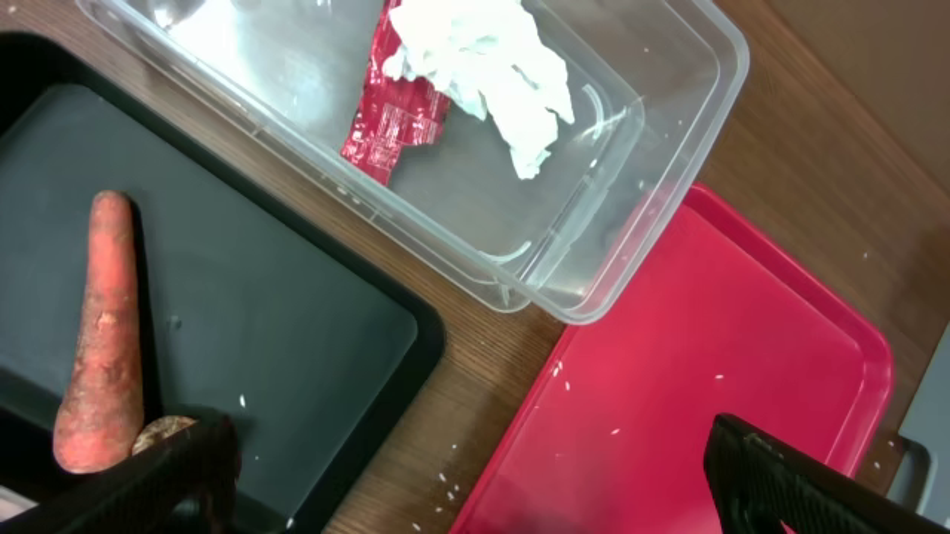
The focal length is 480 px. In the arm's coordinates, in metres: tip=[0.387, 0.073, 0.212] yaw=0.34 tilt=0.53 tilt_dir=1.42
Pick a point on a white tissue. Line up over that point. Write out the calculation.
White tissue: at (472, 49)
Spot straight below the gripper: (382, 322)
Gap right in the picture: about 0.048 m
Gap up in the picture: about 0.165 m
Picture right, in the arm's axes = (cos(yaw), sin(yaw)) = (cos(0.34), sin(0.34)) = (0.943, 0.333)
Picture up, in the arm's axes = (-sin(yaw), cos(yaw)) = (-0.333, 0.943)
Move = gap right * picture right + gap up * picture up = 0.048 * (0.943, 0.333) + 0.165 * (-0.333, 0.943) = (-0.010, 0.172) m
Goal = tip + move = (0.387, 0.073) + (-0.010, 0.172) = (0.377, 0.245) m
Length of the move = sqrt((-0.010)^2 + 0.172^2) = 0.172 m
Lined up before the move (within 0.02 m)? 0.172 >= 0.02, so no
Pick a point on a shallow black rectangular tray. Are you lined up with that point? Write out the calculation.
Shallow black rectangular tray: at (291, 341)
Spot straight below the gripper: (382, 322)
Gap right in the picture: about -0.054 m
Gap up in the picture: about -0.012 m
Picture right, in the arm's axes = (cos(yaw), sin(yaw)) = (cos(0.34), sin(0.34)) = (0.943, 0.333)
Picture up, in the arm's axes = (-sin(yaw), cos(yaw)) = (-0.333, 0.943)
Move = gap right * picture right + gap up * picture up = -0.054 * (0.943, 0.333) + (-0.012) * (-0.333, 0.943) = (-0.047, -0.029) m
Goal = tip + move = (0.387, 0.073) + (-0.047, -0.029) = (0.340, 0.044) m
Length of the move = sqrt((-0.047)^2 + (-0.029)^2) = 0.055 m
Lined up (within 0.02 m)? 0.055 >= 0.02, so no
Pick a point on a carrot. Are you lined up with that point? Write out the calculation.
Carrot: at (100, 416)
Spot straight below the gripper: (382, 322)
Gap right in the picture: about -0.141 m
Gap up in the picture: about -0.041 m
Picture right, in the arm's axes = (cos(yaw), sin(yaw)) = (cos(0.34), sin(0.34)) = (0.943, 0.333)
Picture up, in the arm's axes = (-sin(yaw), cos(yaw)) = (-0.333, 0.943)
Move = gap right * picture right + gap up * picture up = -0.141 * (0.943, 0.333) + (-0.041) * (-0.333, 0.943) = (-0.119, -0.086) m
Goal = tip + move = (0.387, 0.073) + (-0.119, -0.086) = (0.268, -0.013) m
Length of the move = sqrt((-0.119)^2 + (-0.086)^2) = 0.147 m
Lined up (within 0.02 m)? 0.147 >= 0.02, so no
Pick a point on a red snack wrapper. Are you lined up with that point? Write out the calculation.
Red snack wrapper: at (404, 109)
Spot straight below the gripper: (382, 322)
Gap right in the picture: about 0.010 m
Gap up in the picture: about 0.130 m
Picture right, in the arm's axes = (cos(yaw), sin(yaw)) = (cos(0.34), sin(0.34)) = (0.943, 0.333)
Picture up, in the arm's axes = (-sin(yaw), cos(yaw)) = (-0.333, 0.943)
Move = gap right * picture right + gap up * picture up = 0.010 * (0.943, 0.333) + 0.130 * (-0.333, 0.943) = (-0.034, 0.126) m
Goal = tip + move = (0.387, 0.073) + (-0.034, 0.126) = (0.353, 0.199) m
Length of the move = sqrt((-0.034)^2 + 0.126^2) = 0.131 m
Lined up (within 0.02 m)? 0.131 >= 0.02, so no
